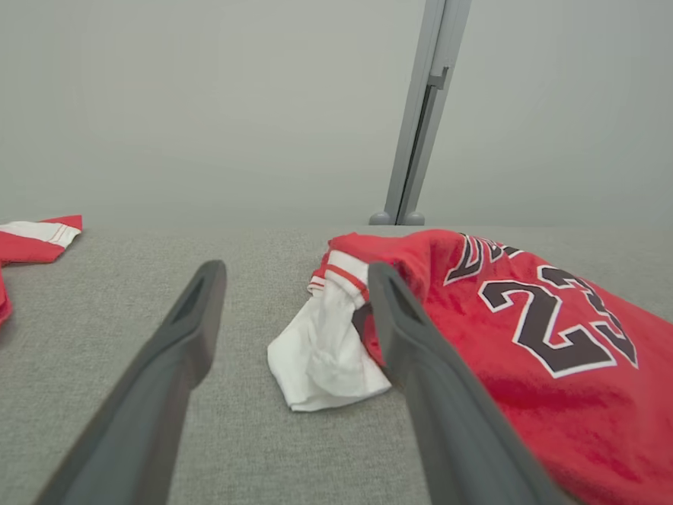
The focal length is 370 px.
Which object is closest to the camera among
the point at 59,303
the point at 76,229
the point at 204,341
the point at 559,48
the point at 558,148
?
the point at 204,341

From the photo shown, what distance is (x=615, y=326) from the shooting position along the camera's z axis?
23.7 centimetres

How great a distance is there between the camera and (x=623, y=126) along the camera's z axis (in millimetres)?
715

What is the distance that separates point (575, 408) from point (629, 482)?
0.04 meters

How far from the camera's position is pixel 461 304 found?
0.25 metres

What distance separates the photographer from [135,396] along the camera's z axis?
0.204 ft

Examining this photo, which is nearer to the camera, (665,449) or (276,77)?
(665,449)

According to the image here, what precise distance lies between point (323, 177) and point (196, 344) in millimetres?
617

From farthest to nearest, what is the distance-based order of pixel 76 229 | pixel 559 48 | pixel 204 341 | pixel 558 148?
pixel 558 148 → pixel 559 48 → pixel 76 229 → pixel 204 341

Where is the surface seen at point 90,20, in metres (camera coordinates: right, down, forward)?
(-0.345, -0.327, 0.487)

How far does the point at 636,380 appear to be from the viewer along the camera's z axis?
204 mm

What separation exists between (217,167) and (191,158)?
1.79 inches

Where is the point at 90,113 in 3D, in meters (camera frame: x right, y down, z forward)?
(-0.386, -0.219, 0.553)

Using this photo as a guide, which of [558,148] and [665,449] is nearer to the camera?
[665,449]

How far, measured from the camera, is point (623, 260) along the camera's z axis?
38.8 centimetres

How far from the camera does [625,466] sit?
0.17m

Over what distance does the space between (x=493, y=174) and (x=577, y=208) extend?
0.22 m

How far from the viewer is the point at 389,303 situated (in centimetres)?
8.9

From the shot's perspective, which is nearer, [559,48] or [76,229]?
[76,229]

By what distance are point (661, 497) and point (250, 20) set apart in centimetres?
62.6

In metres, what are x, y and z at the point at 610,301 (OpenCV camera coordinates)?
(0.190, 0.034, 0.271)

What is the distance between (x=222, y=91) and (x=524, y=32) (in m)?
0.48

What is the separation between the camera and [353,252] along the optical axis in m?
0.21
